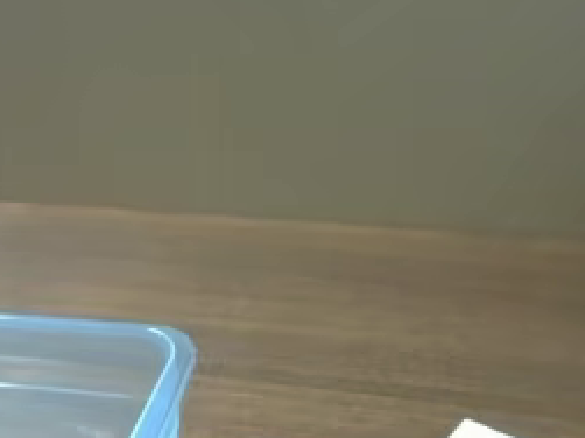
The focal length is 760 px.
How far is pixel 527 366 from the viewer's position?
0.443 metres

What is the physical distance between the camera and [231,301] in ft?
1.714

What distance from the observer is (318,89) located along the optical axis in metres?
0.602

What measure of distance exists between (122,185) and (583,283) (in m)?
0.390

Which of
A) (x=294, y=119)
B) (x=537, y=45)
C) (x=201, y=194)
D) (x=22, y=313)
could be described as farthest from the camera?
(x=201, y=194)

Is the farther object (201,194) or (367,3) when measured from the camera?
(201,194)

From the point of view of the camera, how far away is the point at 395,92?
590 mm

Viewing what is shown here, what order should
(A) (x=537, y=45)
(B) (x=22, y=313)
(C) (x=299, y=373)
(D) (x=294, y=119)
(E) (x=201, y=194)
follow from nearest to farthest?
(C) (x=299, y=373) < (B) (x=22, y=313) < (A) (x=537, y=45) < (D) (x=294, y=119) < (E) (x=201, y=194)

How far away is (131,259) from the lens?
0.587m

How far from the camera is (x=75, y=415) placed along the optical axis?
0.315 m

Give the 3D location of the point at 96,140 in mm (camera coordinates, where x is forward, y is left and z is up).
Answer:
(656, 165, 66)

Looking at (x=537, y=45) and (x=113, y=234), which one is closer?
(x=537, y=45)

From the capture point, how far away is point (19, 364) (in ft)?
1.004

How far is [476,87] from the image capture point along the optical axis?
0.578 meters

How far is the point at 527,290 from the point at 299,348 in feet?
0.576

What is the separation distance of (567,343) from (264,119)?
0.295m

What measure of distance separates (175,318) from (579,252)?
0.313 metres

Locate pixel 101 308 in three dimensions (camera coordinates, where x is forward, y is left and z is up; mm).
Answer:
(520, 129, -61)

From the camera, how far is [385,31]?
0.573m

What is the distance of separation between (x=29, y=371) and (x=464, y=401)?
9.12 inches

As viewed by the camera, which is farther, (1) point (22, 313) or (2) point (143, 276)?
(2) point (143, 276)

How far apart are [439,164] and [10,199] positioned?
0.384 meters

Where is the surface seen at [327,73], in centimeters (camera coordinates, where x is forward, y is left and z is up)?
(59.5, -2.8, 11.3)
